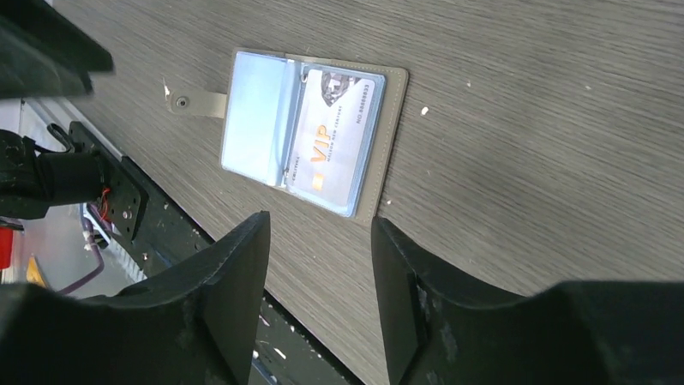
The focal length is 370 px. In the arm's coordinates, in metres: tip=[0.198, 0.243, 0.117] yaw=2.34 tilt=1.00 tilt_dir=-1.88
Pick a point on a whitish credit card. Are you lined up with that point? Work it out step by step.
Whitish credit card: pixel (339, 93)
Going straight down, the gripper lands at: (417, 201)
Offset right in the picture ≈ -0.050 m
Offset up in the picture ≈ 0.071 m
Picture right, in the arm's axes = (cos(yaw), sin(yaw)) = (cos(2.34), sin(2.34)) = (-0.696, 0.718)
Picture up, in the arm's axes = (-sin(yaw), cos(yaw)) = (-0.718, -0.696)
Move = offset right * picture right + offset up * picture up = -0.050 * (-0.696, 0.718) + 0.071 * (-0.718, -0.696) = (-0.016, -0.085) m
Target = tip + move = (0.198, 0.243) + (-0.016, -0.085) = (0.182, 0.158) m
Length of the move = sqrt((-0.016)^2 + (-0.085)^2) = 0.086 m
Lined up (within 0.02 m)? 0.086 >= 0.02, so no
